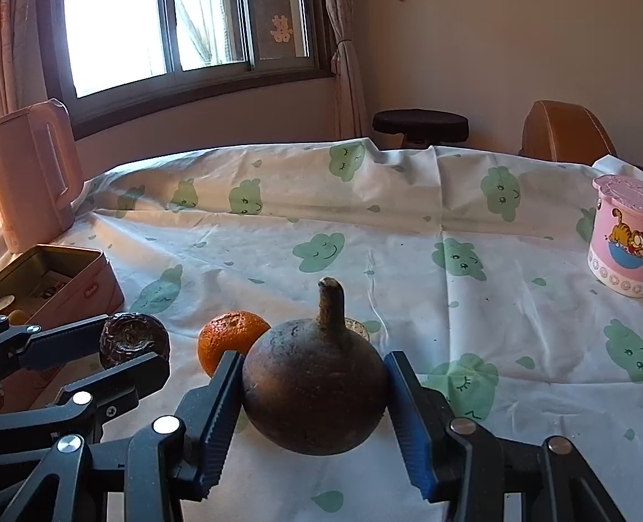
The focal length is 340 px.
[request] Tell me the distance between the camera and pixel (78,439).
[reply] 61 mm
[request] Tell me the distance between the camera and the brown long-stemmed gourd-shaped fruit at (317,388).
[reply] 91 mm
[request] Tell me the distance between the camera and pixel (449,111).
[reply] 2117 mm
